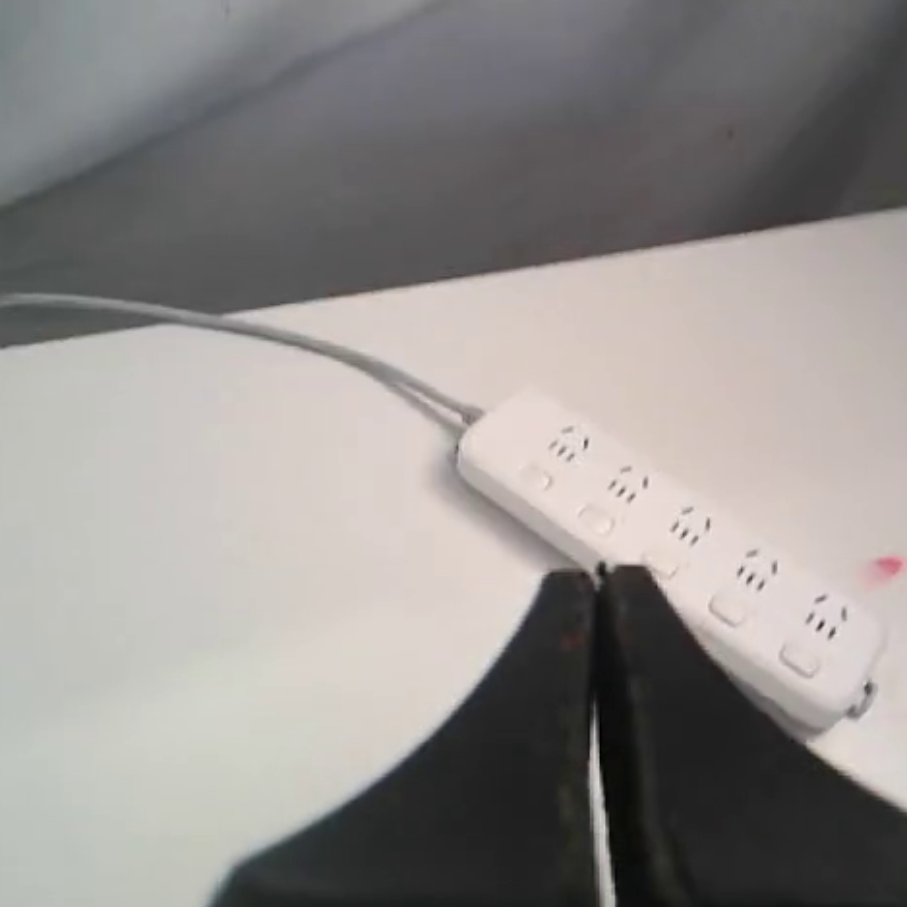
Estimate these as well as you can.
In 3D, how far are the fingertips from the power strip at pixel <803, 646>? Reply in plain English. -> Measured at the fingertips, my distance to the power strip at pixel <803, 646> is 390 mm.
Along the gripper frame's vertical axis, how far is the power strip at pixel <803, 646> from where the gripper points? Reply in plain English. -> The up/down offset of the power strip at pixel <803, 646> from the tool axis, in the gripper frame, is 205 mm down.
